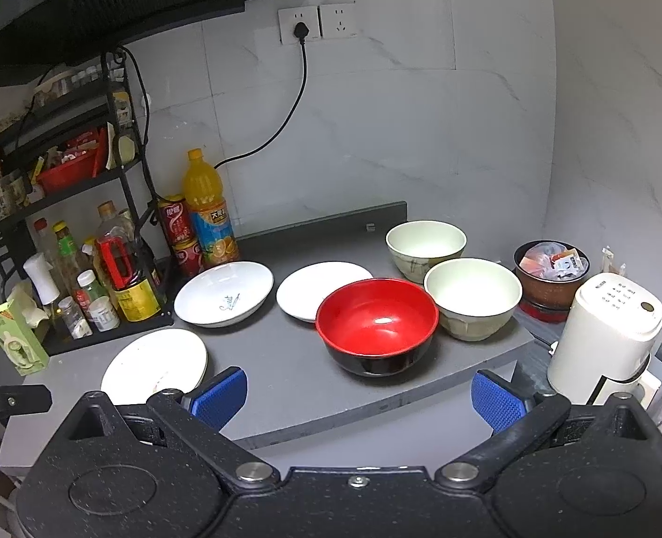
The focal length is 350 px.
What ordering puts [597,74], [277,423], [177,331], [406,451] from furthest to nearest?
[597,74]
[177,331]
[406,451]
[277,423]

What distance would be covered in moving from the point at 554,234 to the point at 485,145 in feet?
1.382

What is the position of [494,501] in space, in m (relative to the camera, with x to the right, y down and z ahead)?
(0.026, 0.038, 0.042)

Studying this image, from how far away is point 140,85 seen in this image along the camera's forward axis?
1.833ft

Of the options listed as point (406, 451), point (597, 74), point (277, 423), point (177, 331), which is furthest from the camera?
point (597, 74)

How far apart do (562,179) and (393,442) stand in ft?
3.069

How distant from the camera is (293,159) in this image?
0.733 meters

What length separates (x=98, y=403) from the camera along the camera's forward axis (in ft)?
0.239

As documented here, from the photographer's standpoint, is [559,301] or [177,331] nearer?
[177,331]

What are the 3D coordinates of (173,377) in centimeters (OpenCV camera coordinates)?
(-24.6, 16.3, 47.4)

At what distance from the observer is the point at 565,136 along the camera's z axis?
817 mm

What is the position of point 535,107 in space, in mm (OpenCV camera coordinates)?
(583, -487, 799)

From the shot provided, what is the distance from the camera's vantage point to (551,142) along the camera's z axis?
0.867 metres

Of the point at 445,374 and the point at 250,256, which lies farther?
the point at 250,256

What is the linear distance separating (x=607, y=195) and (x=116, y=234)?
117.6cm

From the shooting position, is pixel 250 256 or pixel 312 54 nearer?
pixel 312 54

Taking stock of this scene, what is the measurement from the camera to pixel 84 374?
1.665ft

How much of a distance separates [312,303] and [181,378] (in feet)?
0.833

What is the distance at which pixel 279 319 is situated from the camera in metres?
0.577

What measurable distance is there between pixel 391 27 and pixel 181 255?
68.5 cm

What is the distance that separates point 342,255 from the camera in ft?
2.420

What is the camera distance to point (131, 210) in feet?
1.744

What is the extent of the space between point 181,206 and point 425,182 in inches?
22.92
